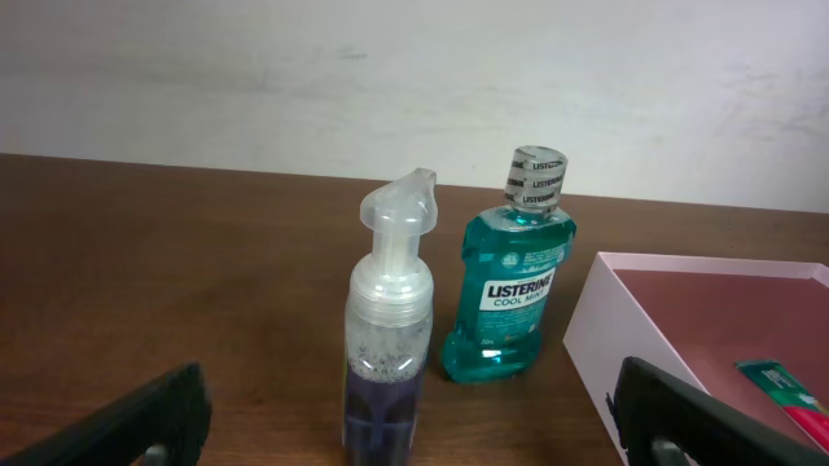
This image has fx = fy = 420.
Is the box at (697, 315) found on the right side of the jaws from the camera's view? Return a boolean.
True
By how much should the gripper move forward to bring its tips level with the teal mouthwash bottle at (520, 234), in m?
Around 0.151 m
Looking at the image, how far left or right of the fingertips is the teal mouthwash bottle at (520, 234), in m?
0.061 m to the right
How far should I advance the hand so its fingertips are level with the box at (697, 315), in m?
Around 0.212 m
